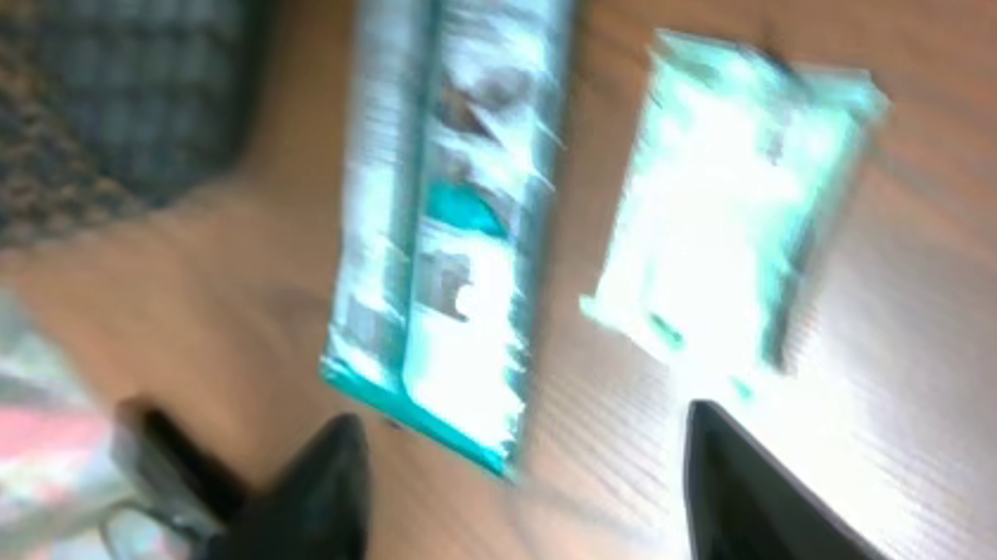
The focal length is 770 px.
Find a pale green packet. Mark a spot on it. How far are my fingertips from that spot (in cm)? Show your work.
Where the fingertips would meet: at (508, 474), depth ~ 9.5 cm
Pale green packet: at (751, 126), depth ~ 31.2 cm
Ahead = object depth - fingertip depth = 31.2 - 9.5 = 21.7 cm
Right of the fingertips ~ 9.8 cm
Down from the fingertips ~ -6.1 cm
Straight-line distance = sqrt(ahead**2 + right**2 + down**2) = sqrt(21.7**2 + 9.8**2 + (-6.1)**2) = 24.6 cm
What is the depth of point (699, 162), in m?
0.328
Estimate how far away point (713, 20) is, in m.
0.318
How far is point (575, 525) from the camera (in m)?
0.388
